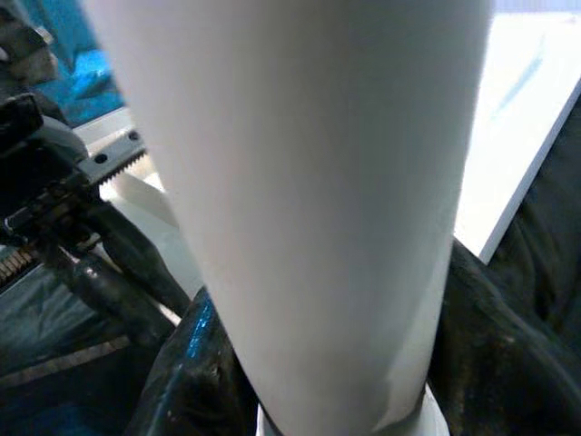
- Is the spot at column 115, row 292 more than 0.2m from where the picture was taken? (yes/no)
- no
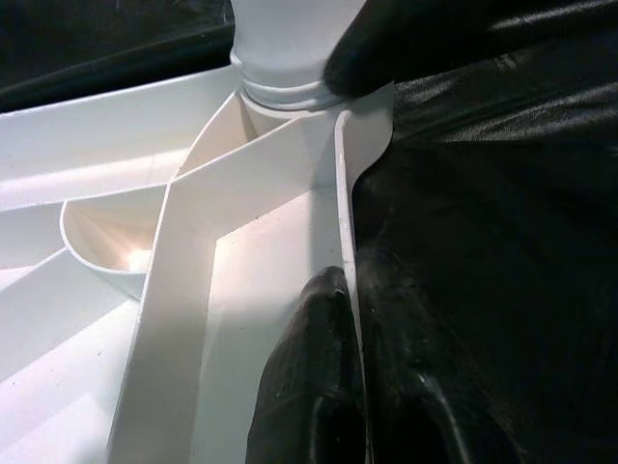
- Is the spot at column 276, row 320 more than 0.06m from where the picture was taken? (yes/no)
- yes
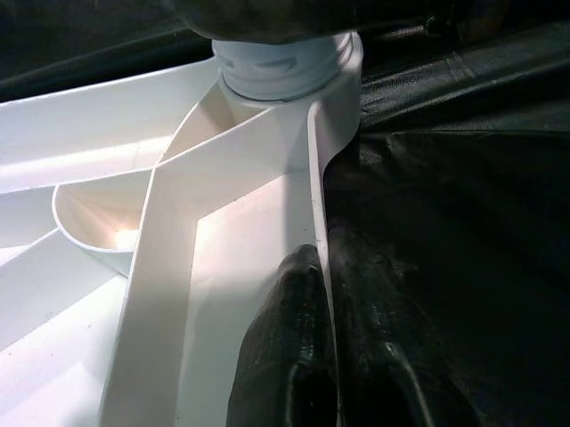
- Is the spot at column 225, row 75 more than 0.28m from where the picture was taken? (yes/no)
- no
